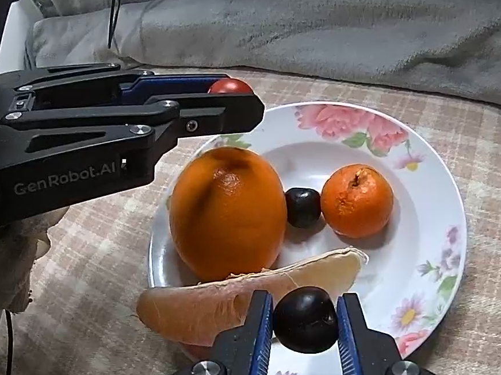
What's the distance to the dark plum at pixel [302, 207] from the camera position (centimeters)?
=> 20.4 centimeters
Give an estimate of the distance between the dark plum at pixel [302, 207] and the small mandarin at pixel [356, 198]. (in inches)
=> 1.4 inches
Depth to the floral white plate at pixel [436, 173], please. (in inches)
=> 7.3 inches
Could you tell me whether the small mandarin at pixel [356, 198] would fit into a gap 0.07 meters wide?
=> Yes
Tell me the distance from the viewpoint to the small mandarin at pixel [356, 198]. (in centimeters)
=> 18.2 centimeters
